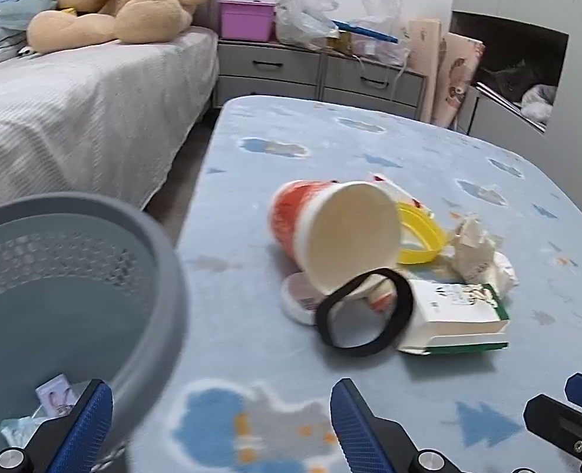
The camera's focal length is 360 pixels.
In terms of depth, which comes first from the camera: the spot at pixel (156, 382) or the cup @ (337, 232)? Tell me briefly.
The spot at pixel (156, 382) is nearer the lens.

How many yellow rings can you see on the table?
There is one yellow ring.

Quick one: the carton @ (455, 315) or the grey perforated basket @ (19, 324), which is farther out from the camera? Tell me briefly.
Farther: the grey perforated basket

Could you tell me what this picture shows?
A table with a blue patterned cover holds a few small items beside a grey basket, with a bed, a stuffed toy and some drawers behind.

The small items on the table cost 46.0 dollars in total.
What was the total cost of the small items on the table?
They cost 46.0 dollars in total.

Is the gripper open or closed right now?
It looks open.

